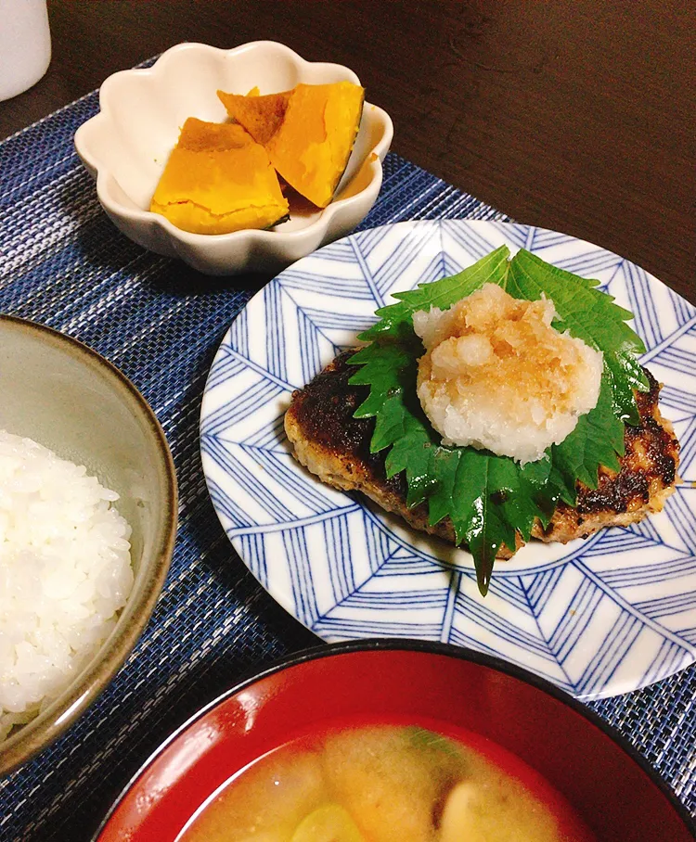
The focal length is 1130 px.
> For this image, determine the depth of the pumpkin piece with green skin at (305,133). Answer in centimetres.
46.2 centimetres
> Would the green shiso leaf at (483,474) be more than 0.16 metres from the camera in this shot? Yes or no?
Yes
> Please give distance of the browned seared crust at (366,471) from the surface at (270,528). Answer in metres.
0.038 metres
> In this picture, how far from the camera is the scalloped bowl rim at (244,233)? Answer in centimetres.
42.5 centimetres
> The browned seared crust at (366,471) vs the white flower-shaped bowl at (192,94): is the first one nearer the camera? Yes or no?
Yes
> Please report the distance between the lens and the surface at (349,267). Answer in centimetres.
44.1 centimetres
